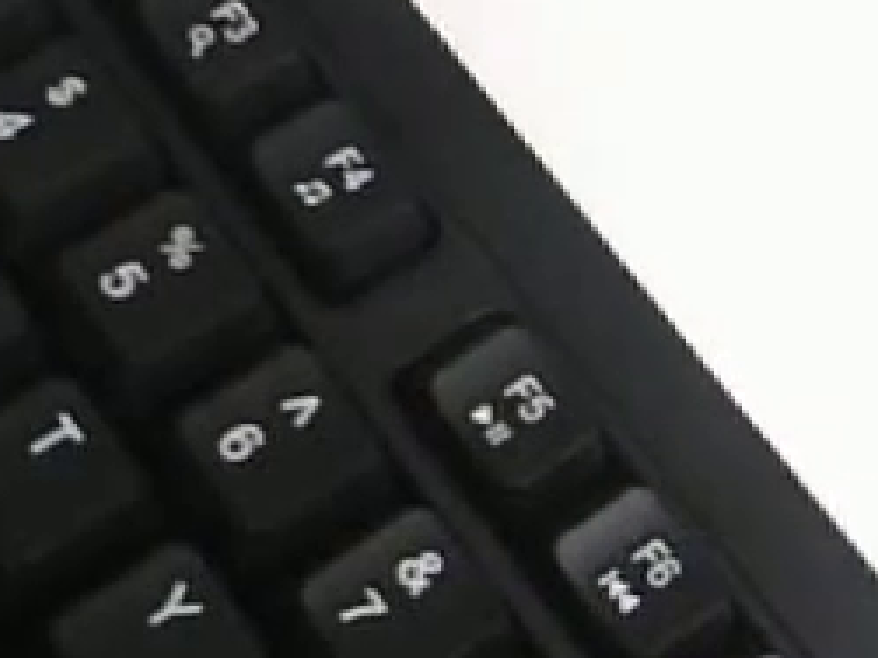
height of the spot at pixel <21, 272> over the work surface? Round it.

about 2 centimetres

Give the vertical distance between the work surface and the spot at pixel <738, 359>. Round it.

about 0 centimetres

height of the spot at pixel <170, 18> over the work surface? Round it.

about 2 centimetres

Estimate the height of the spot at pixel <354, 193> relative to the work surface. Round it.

about 2 centimetres

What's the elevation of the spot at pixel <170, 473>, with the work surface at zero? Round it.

about 2 centimetres

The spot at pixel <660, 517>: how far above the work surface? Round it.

about 2 centimetres

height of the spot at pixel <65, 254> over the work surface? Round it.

about 2 centimetres

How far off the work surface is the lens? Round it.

about 16 centimetres

